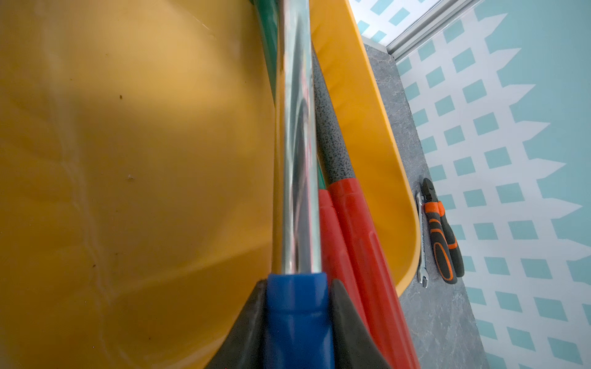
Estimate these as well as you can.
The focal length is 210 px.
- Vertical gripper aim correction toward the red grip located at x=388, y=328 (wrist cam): down
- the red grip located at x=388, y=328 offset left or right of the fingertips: right by 4.8 cm
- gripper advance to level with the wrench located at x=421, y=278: 14.4 cm
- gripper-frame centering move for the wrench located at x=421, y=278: right by 18.0 cm, down by 16.7 cm
